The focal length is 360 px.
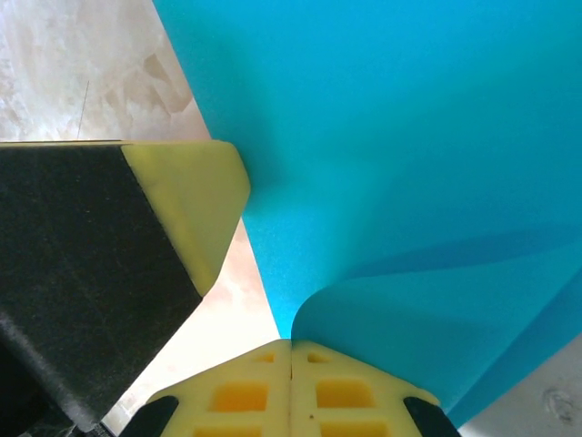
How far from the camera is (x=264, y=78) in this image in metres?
0.091

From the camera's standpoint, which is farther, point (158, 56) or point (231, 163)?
point (158, 56)

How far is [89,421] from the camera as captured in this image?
59 millimetres

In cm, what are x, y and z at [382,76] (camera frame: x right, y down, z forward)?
(1.8, -3.0, 7.2)

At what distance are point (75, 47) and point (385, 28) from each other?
14.4 centimetres

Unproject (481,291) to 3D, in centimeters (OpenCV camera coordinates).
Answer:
(3.9, 1.4, 7.2)

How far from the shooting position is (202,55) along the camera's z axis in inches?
4.05

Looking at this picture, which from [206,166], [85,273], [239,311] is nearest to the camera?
[85,273]

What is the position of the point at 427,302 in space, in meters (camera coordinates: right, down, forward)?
(0.030, 0.018, 0.079)

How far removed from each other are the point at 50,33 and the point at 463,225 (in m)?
0.195

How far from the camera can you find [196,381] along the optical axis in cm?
6.9

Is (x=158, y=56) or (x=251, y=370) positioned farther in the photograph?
(x=158, y=56)

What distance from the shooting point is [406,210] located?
77mm

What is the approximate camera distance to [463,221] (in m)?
0.071

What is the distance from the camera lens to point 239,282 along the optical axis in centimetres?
12.5

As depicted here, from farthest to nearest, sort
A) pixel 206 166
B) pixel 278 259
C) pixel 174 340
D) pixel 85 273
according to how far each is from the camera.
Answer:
pixel 174 340, pixel 278 259, pixel 206 166, pixel 85 273

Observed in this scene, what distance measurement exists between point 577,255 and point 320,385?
0.051 metres

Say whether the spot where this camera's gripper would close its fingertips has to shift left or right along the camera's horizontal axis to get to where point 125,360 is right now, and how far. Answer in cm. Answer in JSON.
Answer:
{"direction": "left", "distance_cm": 2.9}

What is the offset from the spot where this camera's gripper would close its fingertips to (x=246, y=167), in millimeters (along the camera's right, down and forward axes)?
(-14, -51, 11)

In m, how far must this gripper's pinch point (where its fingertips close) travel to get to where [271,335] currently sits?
0.029

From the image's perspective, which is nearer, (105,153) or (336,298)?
(105,153)

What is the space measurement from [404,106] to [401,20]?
0.016 meters

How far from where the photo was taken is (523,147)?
0.200 feet

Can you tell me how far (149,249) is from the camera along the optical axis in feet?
0.210

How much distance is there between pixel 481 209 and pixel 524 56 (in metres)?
0.027

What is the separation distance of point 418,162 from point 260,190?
4.7 centimetres

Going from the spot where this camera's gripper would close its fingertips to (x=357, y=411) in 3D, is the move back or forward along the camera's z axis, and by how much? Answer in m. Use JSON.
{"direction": "back", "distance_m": 0.034}
